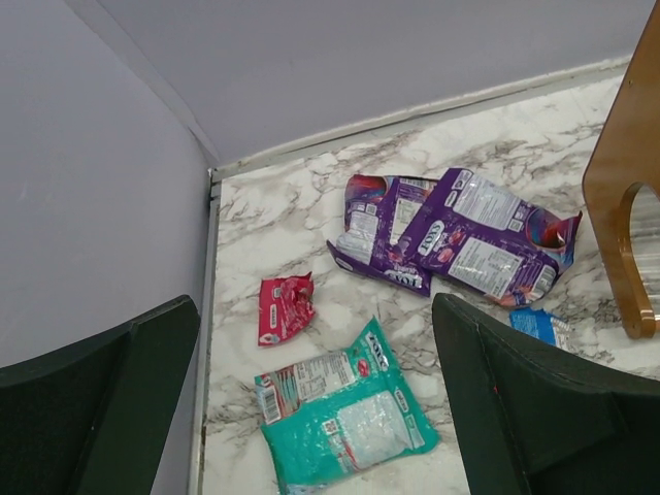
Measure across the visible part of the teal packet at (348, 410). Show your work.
Physical span ≈ 14.8 cm
Endpoints: (270, 450), (405, 382)
Span in the image = √((405 − 270)² + (450 − 382)²) = 151 px
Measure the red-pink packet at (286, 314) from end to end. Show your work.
Physical span ≈ 7.3 cm
Endpoints: (286, 277), (286, 340)
Span in the image = 340 − 277 = 63 px
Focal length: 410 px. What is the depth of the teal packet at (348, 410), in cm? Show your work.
Distance from the camera = focal length × physical span / span in the image = 410 × 14.8 / 151 = 40.2 cm
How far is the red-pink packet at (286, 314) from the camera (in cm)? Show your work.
Distance from the camera = focal length × physical span / span in the image = 410 × 7.3 / 63 = 47.5 cm
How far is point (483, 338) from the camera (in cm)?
10.2
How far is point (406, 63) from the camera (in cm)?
54.0
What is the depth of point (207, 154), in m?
0.647
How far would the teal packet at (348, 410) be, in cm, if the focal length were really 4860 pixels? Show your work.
Distance from the camera = focal length × physical span / span in the image = 4860 × 14.8 / 151 = 476.3 cm
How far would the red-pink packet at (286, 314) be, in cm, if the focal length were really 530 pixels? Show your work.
Distance from the camera = focal length × physical span / span in the image = 530 × 7.3 / 63 = 61.4 cm
